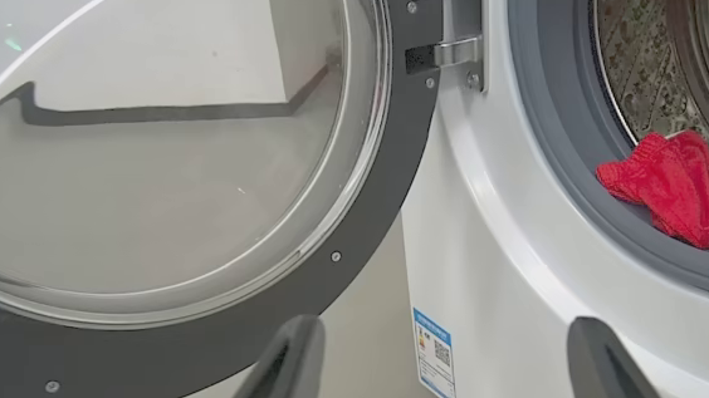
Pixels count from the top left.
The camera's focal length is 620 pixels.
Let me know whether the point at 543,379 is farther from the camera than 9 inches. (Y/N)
Y

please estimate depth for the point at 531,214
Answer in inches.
19.6

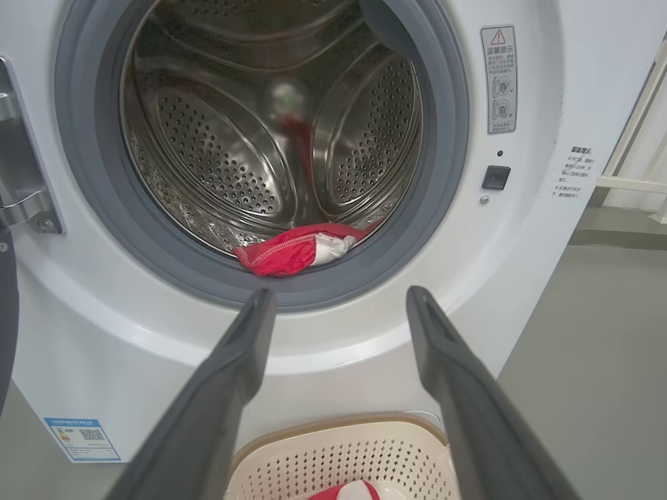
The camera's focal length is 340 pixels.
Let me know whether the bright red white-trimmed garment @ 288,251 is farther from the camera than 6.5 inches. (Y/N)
Y

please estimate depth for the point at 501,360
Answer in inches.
16.7

